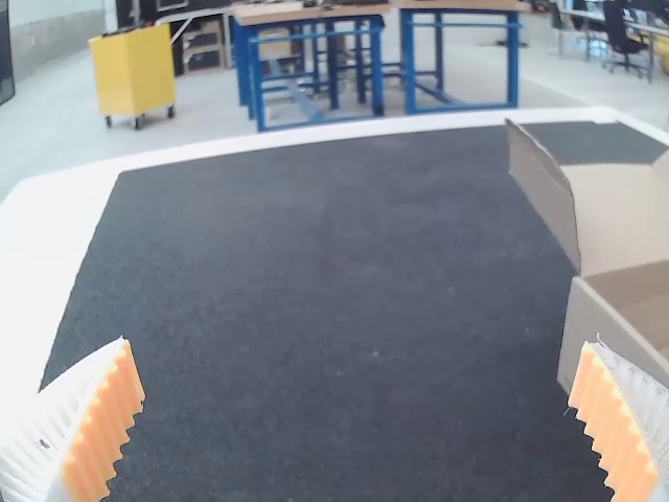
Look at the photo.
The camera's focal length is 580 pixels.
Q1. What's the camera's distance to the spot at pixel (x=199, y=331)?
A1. 481 mm.

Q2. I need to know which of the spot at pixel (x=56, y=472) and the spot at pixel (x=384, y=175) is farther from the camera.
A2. The spot at pixel (x=384, y=175).

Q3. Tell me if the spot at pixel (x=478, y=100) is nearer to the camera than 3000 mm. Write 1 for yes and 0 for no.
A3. 0

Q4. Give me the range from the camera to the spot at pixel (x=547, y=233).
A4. 624 mm.

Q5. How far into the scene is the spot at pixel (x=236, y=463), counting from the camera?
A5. 345 mm.

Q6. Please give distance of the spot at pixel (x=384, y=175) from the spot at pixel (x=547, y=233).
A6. 269 mm.

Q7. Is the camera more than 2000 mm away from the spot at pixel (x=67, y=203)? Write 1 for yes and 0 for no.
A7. 0

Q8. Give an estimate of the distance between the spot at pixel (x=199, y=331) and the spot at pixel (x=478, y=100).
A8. 3718 mm.

